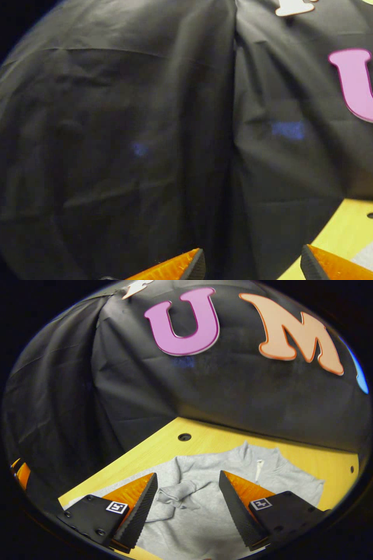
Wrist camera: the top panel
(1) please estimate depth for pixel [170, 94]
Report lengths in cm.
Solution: 51.9 cm, roughly.
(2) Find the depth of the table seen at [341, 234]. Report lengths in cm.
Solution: About 30.7 cm.
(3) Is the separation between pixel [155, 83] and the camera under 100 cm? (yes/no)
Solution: Yes
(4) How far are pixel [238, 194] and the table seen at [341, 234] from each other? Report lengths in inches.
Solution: Close to 17.5 in.
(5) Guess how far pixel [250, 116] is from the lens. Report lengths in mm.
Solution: About 730 mm.
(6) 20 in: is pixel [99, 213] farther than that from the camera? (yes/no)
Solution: No
